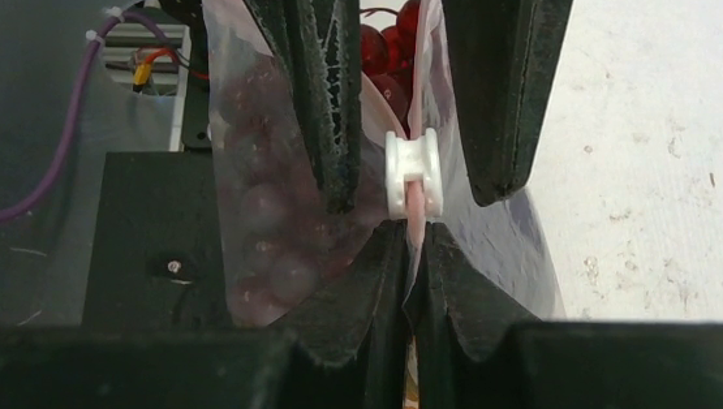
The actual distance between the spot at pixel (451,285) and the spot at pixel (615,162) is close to 40.6 cm.
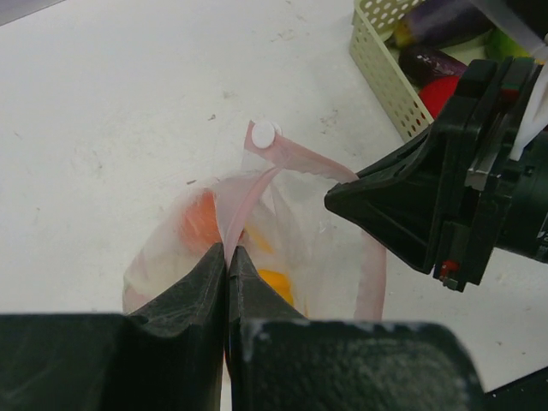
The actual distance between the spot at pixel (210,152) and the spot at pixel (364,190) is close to 29.2 cm.
